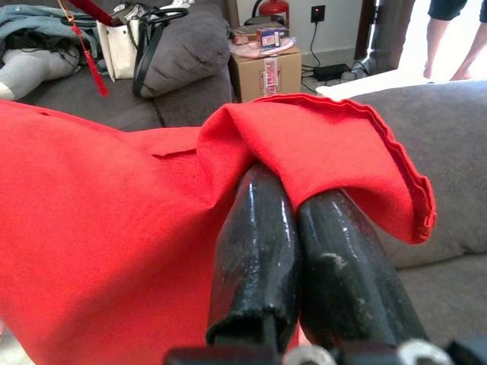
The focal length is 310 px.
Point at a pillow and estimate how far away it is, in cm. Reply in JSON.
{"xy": [438, 121], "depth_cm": 39.8}
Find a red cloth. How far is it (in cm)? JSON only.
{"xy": [112, 216], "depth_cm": 9.4}
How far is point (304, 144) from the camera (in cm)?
7.5
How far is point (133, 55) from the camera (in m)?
0.92
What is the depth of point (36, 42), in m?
0.92
